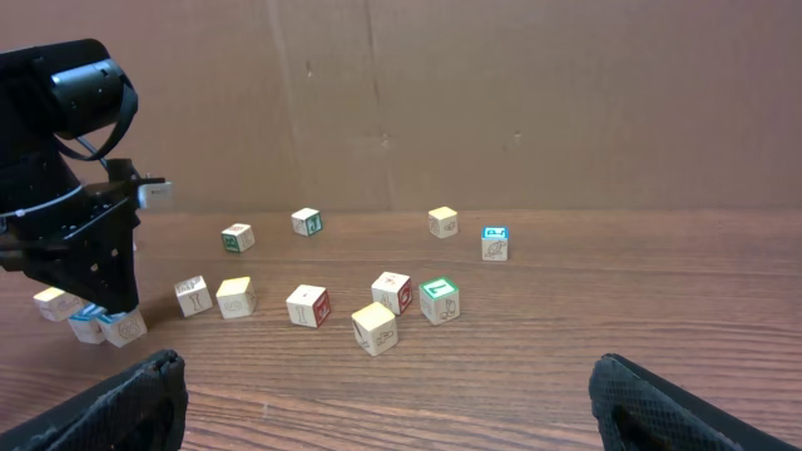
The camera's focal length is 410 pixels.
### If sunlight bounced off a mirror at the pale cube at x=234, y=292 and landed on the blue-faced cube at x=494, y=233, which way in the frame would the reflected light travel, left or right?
right

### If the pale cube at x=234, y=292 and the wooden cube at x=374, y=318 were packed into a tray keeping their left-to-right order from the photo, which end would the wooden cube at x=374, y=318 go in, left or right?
right

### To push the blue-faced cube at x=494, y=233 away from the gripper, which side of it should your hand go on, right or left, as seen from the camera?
left

